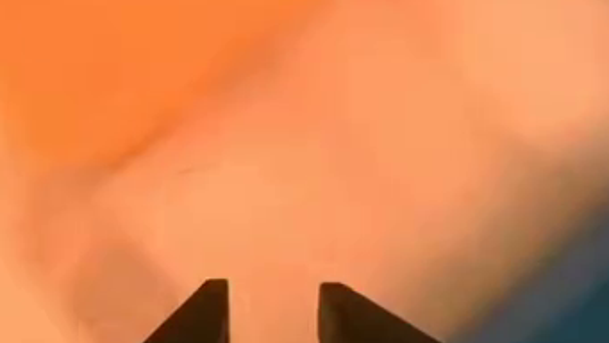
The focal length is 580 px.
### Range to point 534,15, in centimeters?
25.9 cm

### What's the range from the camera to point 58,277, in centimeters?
23.2 cm

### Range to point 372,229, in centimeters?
24.2 cm

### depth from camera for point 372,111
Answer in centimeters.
25.0 cm

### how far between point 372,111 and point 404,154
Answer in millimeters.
22 mm

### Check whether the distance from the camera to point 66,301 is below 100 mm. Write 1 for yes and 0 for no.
0

